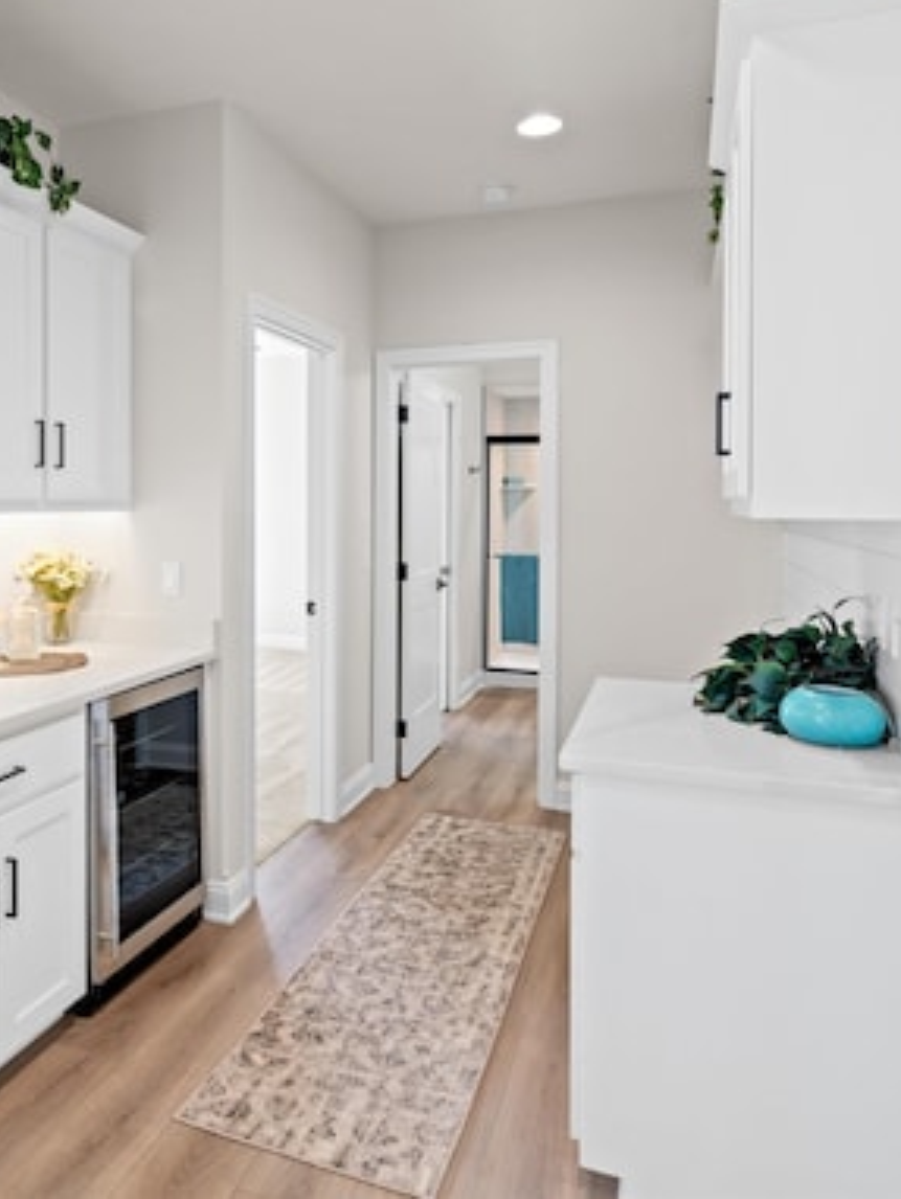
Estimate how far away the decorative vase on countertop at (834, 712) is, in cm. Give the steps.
Opposite edges: (778, 711), (890, 722)
Real span ≈ 22.5 cm
Span in the image = sqrt((890 - 778)^2 + (722 - 711)^2) = 113 px
Focal length ≈ 910 px
Distance = focal length * real span / span in the image = 910 * 22.5 / 113 = 181.2 cm
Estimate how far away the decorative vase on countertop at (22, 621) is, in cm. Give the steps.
Opposite edges: (25, 590), (25, 661)
Real span ≈ 21.4 cm
Span in the image = 661 - 590 = 71 px
Distance = focal length * real span / span in the image = 910 * 21.4 / 71 = 274.3 cm
